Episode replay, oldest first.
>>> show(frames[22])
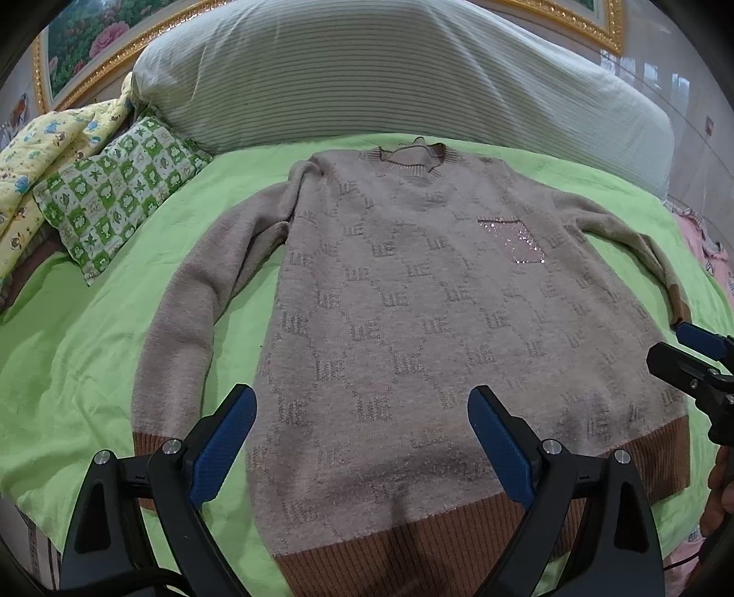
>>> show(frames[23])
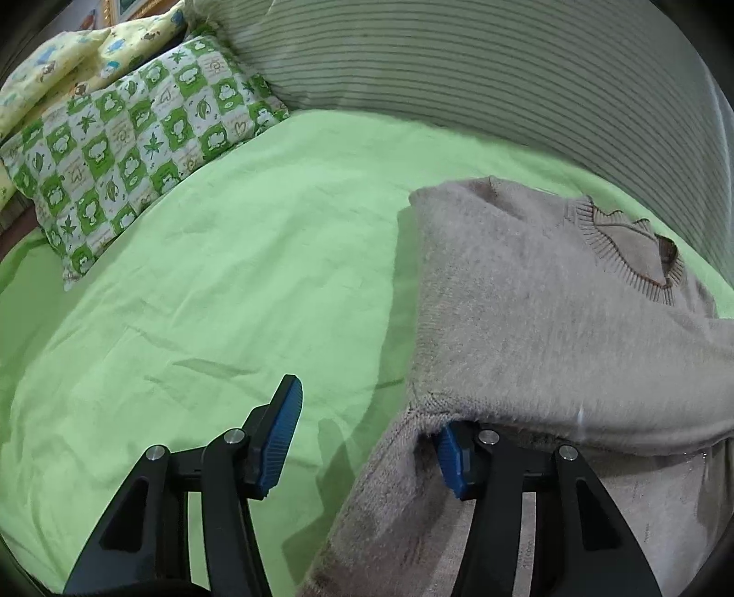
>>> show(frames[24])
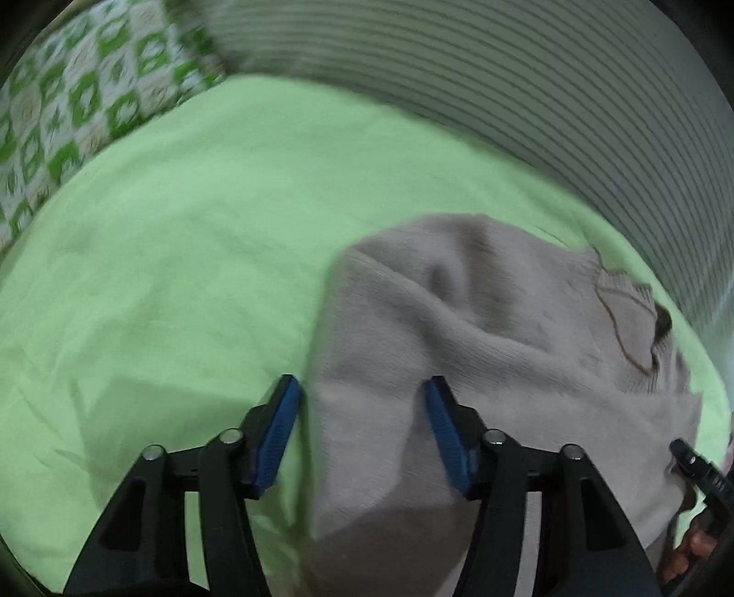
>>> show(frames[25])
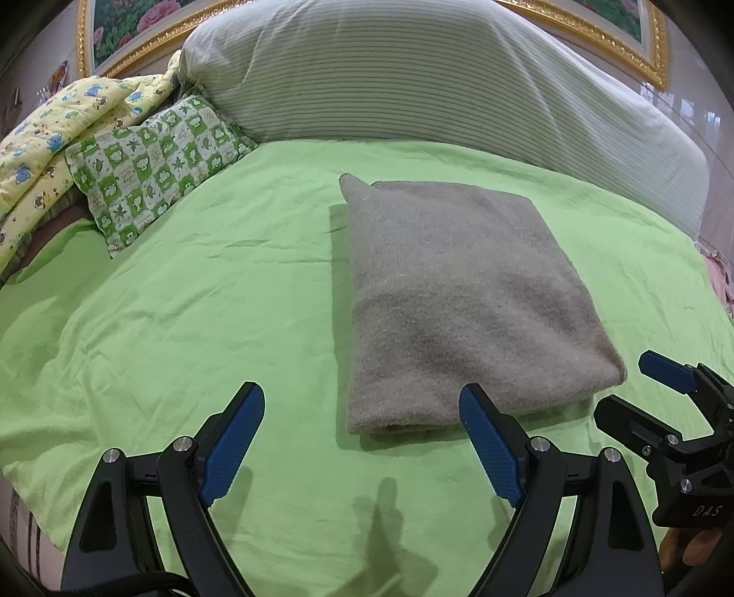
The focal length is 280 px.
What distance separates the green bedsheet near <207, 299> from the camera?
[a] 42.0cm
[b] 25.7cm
[b]
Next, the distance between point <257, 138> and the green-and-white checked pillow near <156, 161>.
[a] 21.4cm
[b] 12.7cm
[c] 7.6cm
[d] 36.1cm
[a]
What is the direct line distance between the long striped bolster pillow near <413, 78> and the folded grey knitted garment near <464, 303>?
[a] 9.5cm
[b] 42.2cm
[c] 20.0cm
[b]
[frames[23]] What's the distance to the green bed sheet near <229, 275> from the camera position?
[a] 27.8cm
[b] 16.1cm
[b]
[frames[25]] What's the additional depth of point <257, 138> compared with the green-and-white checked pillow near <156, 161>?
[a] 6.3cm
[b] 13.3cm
[b]
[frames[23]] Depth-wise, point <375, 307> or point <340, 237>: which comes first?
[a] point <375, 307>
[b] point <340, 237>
[a]
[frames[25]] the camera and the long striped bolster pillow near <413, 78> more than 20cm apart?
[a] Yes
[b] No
[a]
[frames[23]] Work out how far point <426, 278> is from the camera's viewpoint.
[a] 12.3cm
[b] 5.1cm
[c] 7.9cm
[a]
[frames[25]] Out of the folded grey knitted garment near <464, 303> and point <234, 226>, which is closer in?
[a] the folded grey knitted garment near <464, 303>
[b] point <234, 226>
[a]
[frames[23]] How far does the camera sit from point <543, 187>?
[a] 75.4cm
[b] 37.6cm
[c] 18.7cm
[c]
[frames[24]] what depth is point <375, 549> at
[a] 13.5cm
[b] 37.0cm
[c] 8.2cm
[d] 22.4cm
[c]
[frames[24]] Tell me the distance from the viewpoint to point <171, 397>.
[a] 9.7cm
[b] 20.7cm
[a]
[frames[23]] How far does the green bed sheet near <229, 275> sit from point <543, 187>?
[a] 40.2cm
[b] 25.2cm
[b]
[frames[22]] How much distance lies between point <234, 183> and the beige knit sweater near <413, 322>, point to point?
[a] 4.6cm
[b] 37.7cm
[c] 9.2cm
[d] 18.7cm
[b]
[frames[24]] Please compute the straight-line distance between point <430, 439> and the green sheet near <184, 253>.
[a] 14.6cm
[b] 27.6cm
[a]
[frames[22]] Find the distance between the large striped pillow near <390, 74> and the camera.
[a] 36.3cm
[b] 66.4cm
[a]
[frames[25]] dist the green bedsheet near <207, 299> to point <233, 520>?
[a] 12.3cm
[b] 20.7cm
[b]
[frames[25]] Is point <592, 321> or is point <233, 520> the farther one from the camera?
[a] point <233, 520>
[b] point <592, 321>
[b]
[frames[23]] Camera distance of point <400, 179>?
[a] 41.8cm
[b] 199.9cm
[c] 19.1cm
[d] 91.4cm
[c]
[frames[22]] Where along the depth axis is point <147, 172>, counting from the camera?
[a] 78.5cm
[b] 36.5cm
[b]
